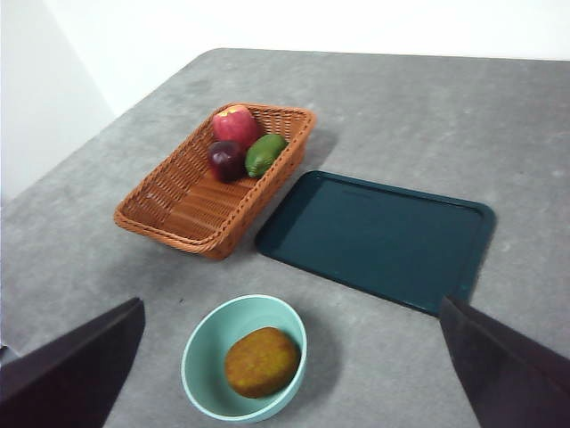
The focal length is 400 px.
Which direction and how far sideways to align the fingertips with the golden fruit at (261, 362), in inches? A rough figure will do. 1 left
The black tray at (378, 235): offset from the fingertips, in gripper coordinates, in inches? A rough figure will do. 4 right / 5 down / 13 forward
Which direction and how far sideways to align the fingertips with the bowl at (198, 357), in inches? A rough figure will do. 4 left
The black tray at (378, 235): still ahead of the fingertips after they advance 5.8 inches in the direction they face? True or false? true
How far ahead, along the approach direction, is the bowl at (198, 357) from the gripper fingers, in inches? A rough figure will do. 8
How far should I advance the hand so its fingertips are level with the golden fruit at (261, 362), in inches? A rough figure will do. 8
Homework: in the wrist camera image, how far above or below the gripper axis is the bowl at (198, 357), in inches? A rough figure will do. 8 down
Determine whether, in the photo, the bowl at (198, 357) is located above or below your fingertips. below
